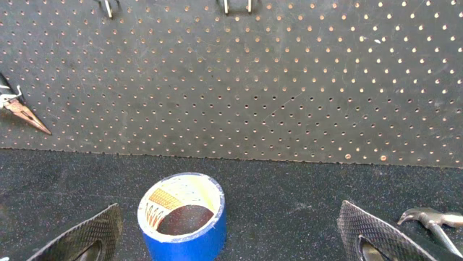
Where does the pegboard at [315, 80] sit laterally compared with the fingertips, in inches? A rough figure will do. 4 in right, more or less.
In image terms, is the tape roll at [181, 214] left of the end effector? yes
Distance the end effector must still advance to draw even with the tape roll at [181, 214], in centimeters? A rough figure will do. Roughly 13 cm.
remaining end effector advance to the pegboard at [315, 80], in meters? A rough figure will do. Something like 0.24 m.
